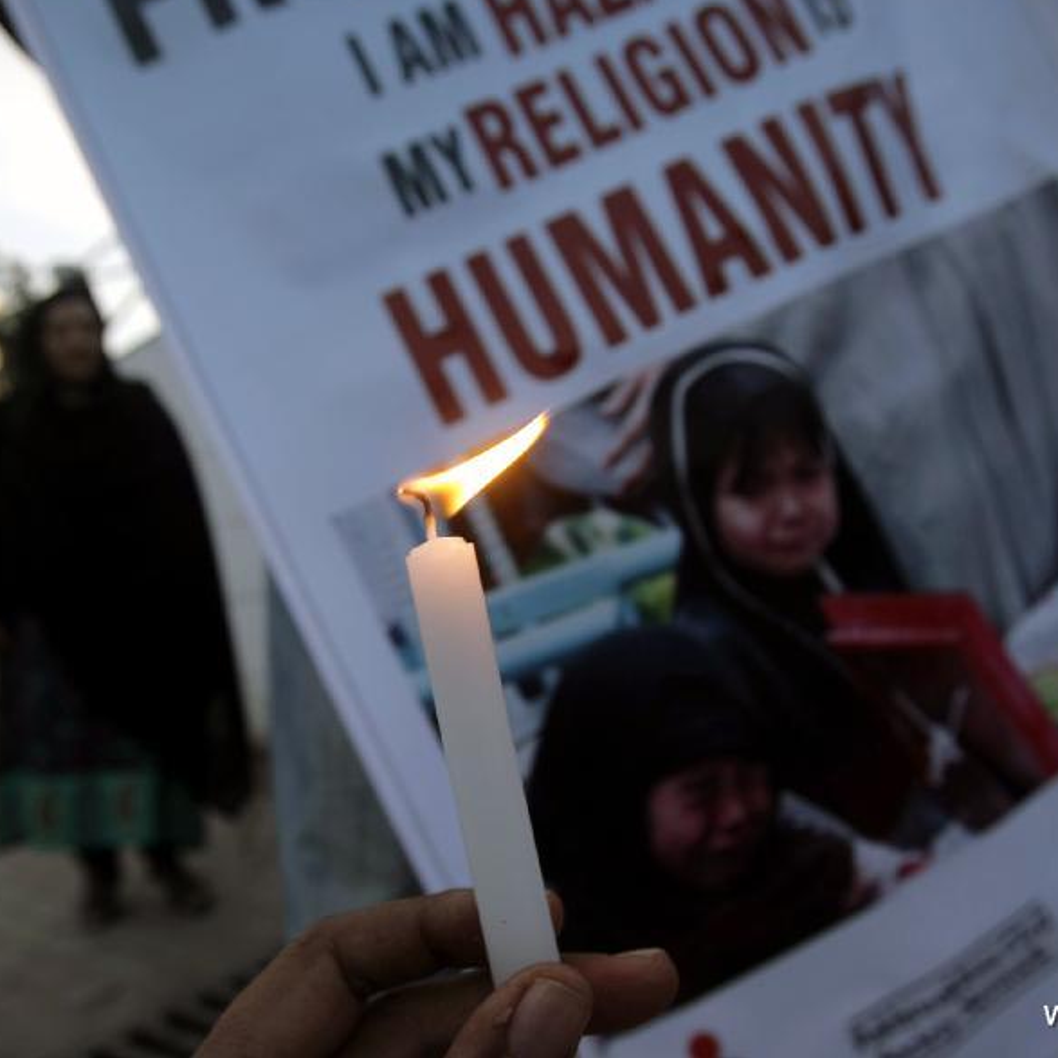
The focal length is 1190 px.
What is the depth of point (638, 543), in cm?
162.4
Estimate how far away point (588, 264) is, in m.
1.702
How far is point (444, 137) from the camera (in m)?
1.676
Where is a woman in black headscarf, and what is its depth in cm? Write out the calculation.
Position in the image: (94, 613)
Edge pixels: (45, 300), (121, 911)
Apparent span = sqrt((121 - 45)**2 + (911 - 300)**2) = 616 px
Physical span ~ 158.0 cm
Depth = focal length * physical span / apparent span = 1190 * 158.0 / 616 = 305.2 cm
